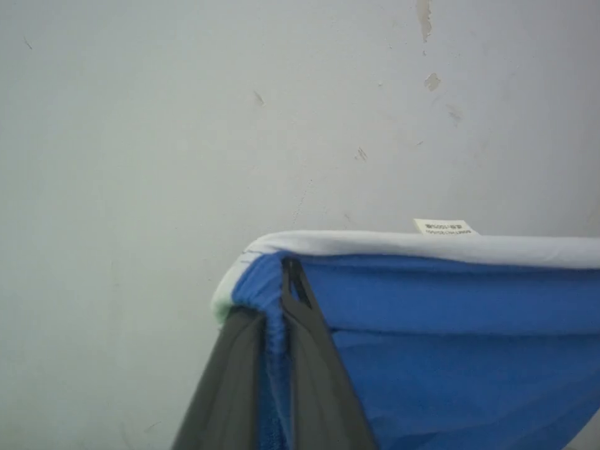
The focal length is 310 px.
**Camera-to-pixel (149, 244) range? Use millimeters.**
334 mm

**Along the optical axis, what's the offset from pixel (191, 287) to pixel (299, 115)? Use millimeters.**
-47 mm

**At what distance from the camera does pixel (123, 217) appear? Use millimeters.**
320 mm

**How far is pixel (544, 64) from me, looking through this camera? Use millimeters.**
341 mm

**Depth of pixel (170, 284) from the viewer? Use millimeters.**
356 mm

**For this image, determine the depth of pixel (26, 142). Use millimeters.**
281 mm

